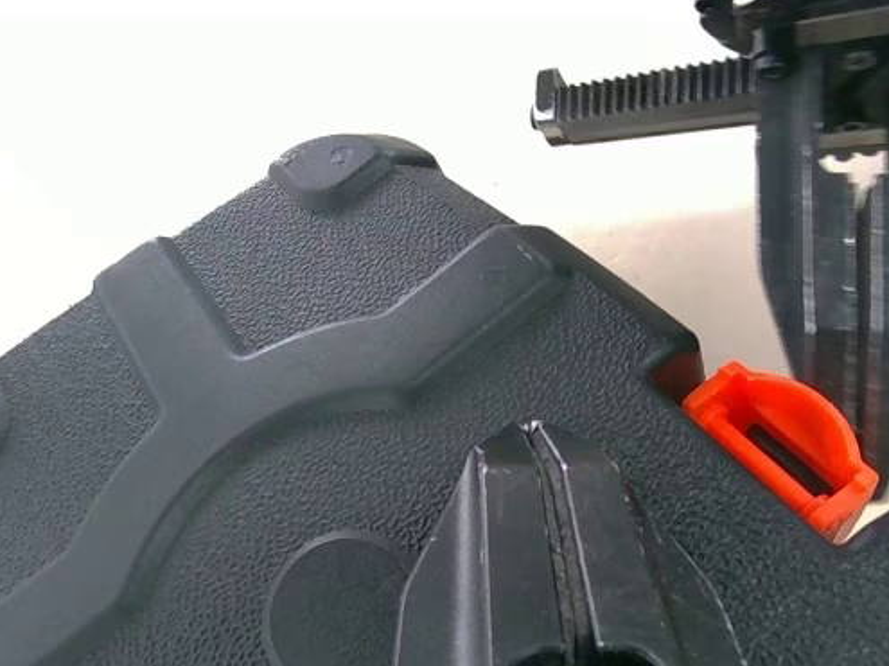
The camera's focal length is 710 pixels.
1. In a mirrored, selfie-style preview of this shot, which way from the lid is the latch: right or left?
left
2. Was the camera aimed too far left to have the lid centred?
no
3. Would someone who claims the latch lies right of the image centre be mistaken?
no
